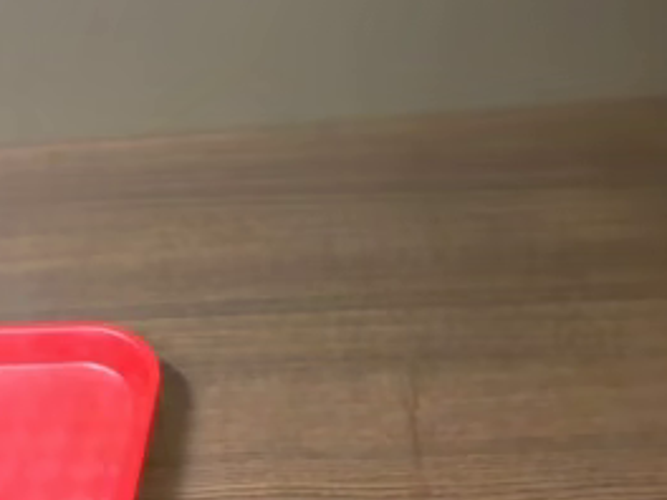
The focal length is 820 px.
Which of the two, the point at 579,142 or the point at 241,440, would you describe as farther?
the point at 579,142

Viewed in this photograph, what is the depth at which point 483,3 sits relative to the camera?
1.892ft

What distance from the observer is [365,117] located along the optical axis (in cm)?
61.9

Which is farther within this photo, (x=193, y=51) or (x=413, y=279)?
(x=193, y=51)

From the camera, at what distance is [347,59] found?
593mm

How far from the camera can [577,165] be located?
1.779ft

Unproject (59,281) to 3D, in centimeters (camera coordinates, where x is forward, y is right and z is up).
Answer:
(45.8, -15.4, -1.7)

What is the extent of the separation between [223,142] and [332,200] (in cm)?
12.3

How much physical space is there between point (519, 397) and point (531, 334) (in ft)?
0.147

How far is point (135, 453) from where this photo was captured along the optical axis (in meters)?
0.330

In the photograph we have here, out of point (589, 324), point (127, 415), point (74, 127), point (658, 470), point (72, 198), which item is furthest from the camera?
point (74, 127)

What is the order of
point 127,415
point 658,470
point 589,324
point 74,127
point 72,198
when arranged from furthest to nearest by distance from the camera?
point 74,127 → point 72,198 → point 589,324 → point 127,415 → point 658,470

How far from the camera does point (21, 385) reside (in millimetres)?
385

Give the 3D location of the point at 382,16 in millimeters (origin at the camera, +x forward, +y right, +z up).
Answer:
(576, 35, 167)

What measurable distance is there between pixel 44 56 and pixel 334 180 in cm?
23.2

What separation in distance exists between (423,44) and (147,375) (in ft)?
1.104

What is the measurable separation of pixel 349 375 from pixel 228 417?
59 mm

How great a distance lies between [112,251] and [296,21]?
0.215 m

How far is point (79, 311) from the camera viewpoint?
1.424 ft

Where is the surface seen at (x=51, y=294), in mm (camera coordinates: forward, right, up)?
(449, -155, -24)

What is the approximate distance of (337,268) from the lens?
45.7 cm

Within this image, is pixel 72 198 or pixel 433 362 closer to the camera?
pixel 433 362

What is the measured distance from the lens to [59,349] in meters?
0.394
